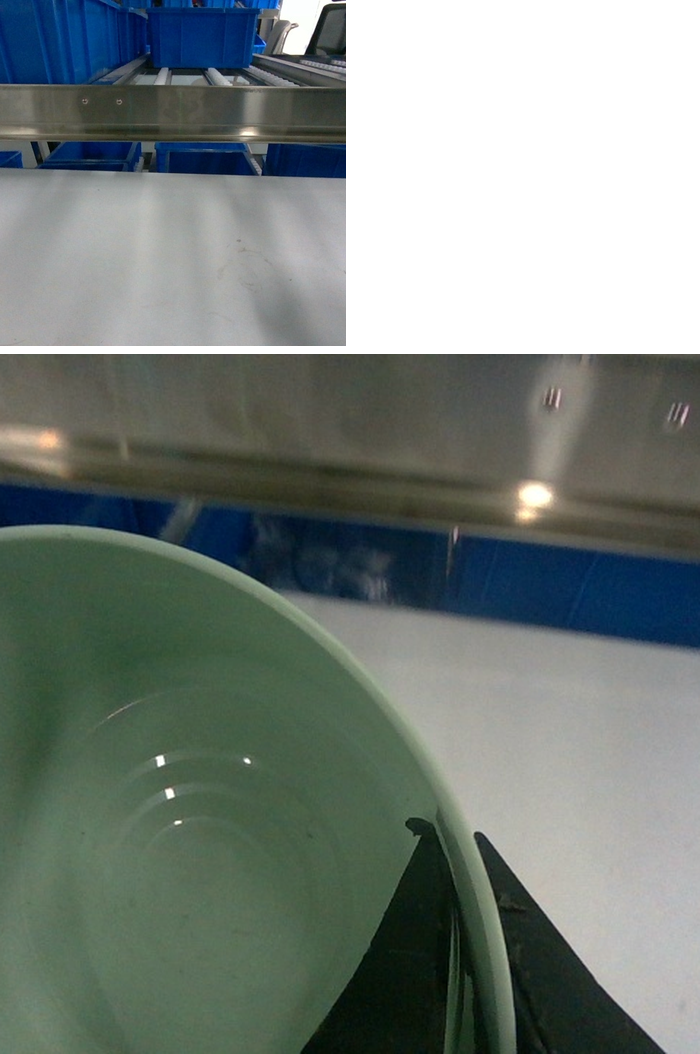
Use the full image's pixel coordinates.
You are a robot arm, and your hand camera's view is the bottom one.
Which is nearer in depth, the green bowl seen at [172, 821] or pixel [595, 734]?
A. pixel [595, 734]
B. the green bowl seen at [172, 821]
B
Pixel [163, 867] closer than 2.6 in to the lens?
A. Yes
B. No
B
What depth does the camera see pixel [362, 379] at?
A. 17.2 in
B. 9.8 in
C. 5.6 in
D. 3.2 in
B
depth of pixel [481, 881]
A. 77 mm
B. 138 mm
A
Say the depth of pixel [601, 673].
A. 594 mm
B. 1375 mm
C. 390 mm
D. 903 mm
C
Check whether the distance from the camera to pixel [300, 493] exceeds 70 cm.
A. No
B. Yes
A
